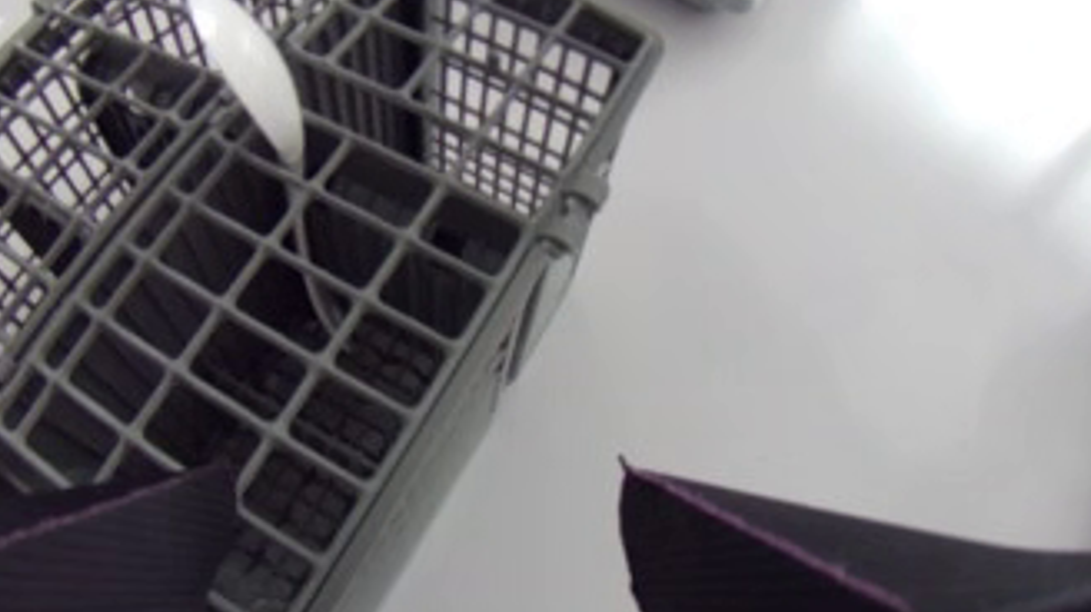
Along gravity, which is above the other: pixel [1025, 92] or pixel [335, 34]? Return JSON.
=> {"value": "pixel [335, 34]"}
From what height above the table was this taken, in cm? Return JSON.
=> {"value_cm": 24.0}
